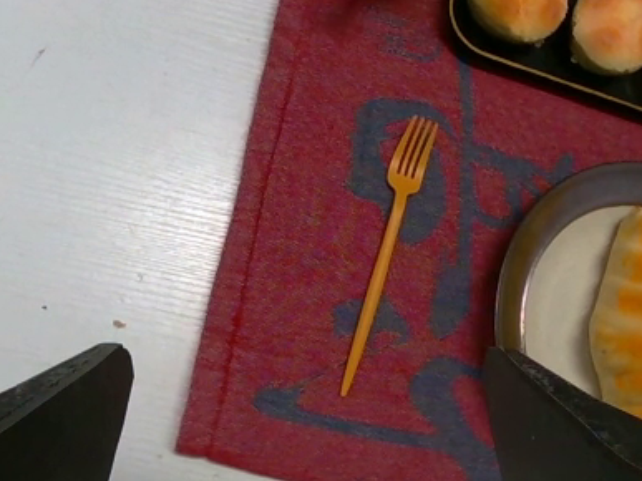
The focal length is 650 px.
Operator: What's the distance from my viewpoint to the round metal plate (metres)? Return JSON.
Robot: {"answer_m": 0.414}
